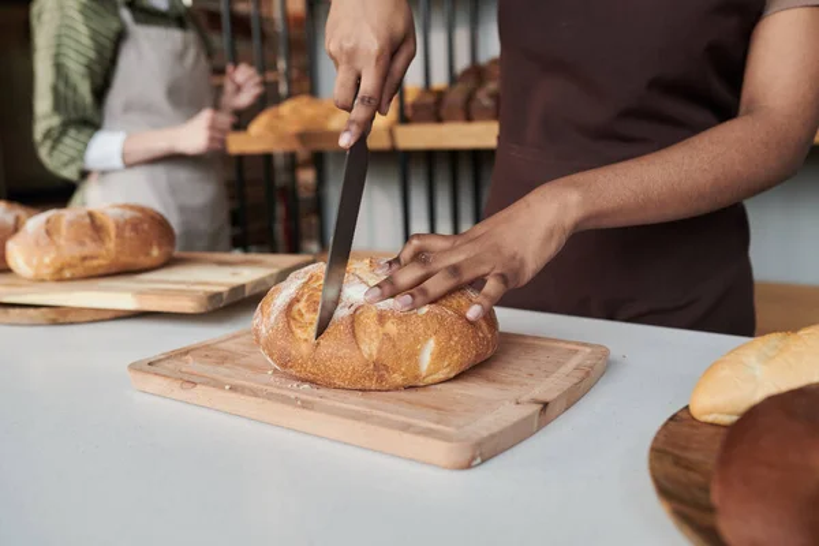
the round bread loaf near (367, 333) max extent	22.0 centimeters
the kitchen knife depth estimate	107.5 centimeters
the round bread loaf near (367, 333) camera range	103.8 centimeters
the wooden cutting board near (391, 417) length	38.3 centimeters
